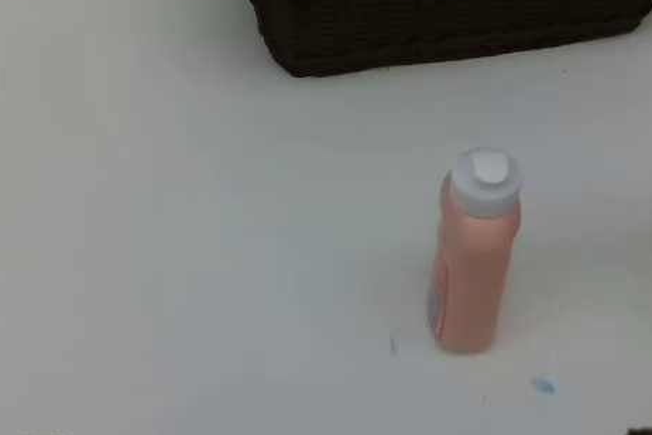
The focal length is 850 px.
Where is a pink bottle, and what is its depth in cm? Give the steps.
Location: (481, 191)
Edge pixels: (438, 246), (510, 255)
Apparent size = sqrt((510 - 438)^2 + (255 - 246)^2) = 73 px
Physical size: about 3.1 cm
Distance = focal length * physical size / apparent size = 850 * 3.1 / 73 = 36.1 cm
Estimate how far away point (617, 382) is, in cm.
41.3
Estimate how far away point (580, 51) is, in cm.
55.2
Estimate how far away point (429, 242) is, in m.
0.465
